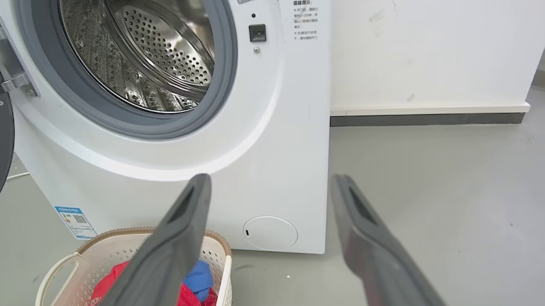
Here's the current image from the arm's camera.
1. Camera-to-surface at column 437, row 158 range? Answer in cm. Return JSON.
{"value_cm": 94.1}
2. Is the surface at column 113, row 45 nearer the camera than the surface at column 94, row 163, or is it the reverse? Return JSON.
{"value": "surface at column 94, row 163"}
3. Can you tell how far the surface at column 223, row 101 is from the camera? Answer in cm. Return JSON.
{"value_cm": 48.8}
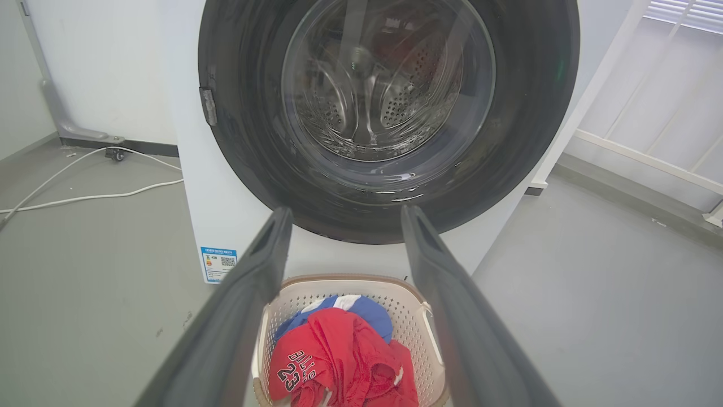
4. Camera-to-surface at column 345, row 122 range? Answer in cm. Return JSON.
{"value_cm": 46.0}
5. Is the surface at column 480, row 29 nearer the camera than the surface at column 114, row 291, or is it the reverse? Return JSON.
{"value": "surface at column 480, row 29"}
6. Can you tell how far the surface at column 244, row 159 is from the camera? Answer in cm. Return JSON.
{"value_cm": 40.4}
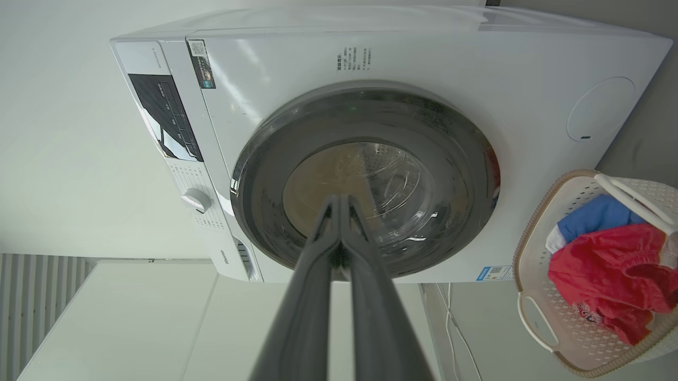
7. Camera-to-surface at column 206, row 335 range? Answer in cm. Return JSON.
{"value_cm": 120.4}
8. Is the surface at column 186, row 134 nearer the camera than the surface at column 41, row 197, or is it the reverse? Return JSON.
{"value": "surface at column 186, row 134"}
9. Can you tell how far the surface at column 178, row 302 is from the camera? Answer in cm. Return JSON.
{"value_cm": 134.7}
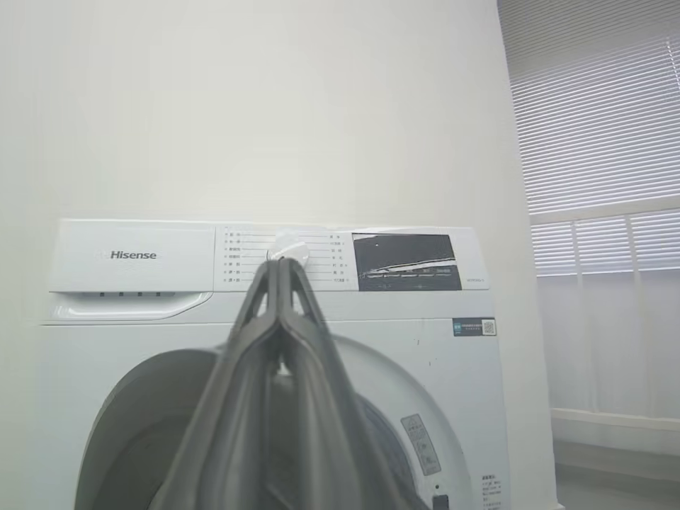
10. Camera-to-surface at column 18, row 359 range? Answer in cm. Return JSON.
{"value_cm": 78.9}
11. Is the surface at column 62, row 27 nearer the camera than the surface at column 123, row 230, or is it the reverse? Return JSON.
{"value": "surface at column 123, row 230"}
12. Can you tell how far the surface at column 431, row 156 is from the camera? Answer in cm. Return JSON.
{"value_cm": 122.9}
